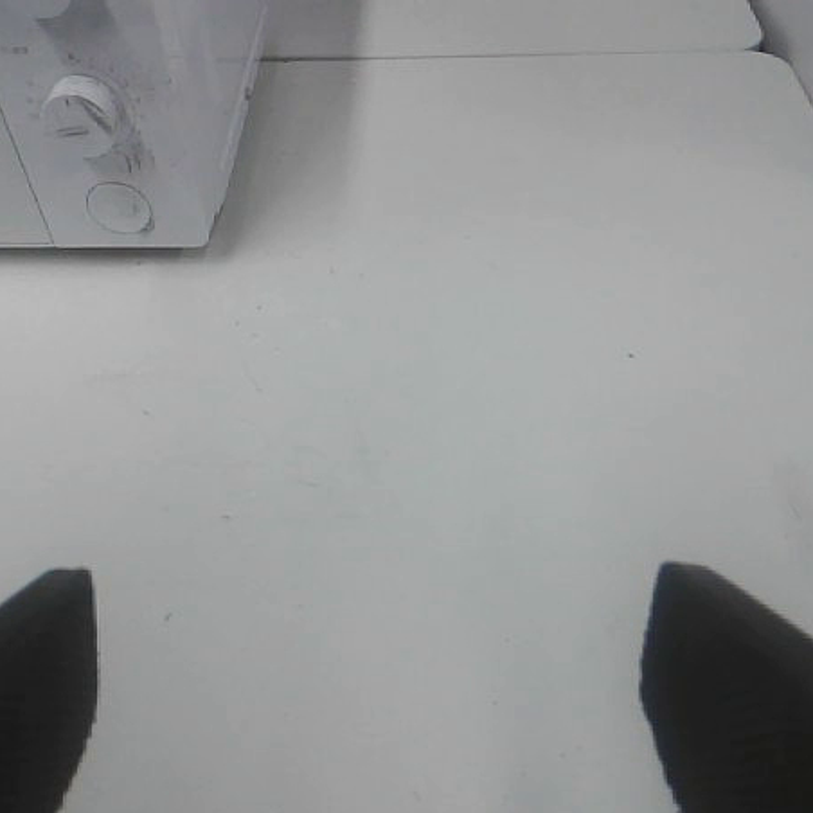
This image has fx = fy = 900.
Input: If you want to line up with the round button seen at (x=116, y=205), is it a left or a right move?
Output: left
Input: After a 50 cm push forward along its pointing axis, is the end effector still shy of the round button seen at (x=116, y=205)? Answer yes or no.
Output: no
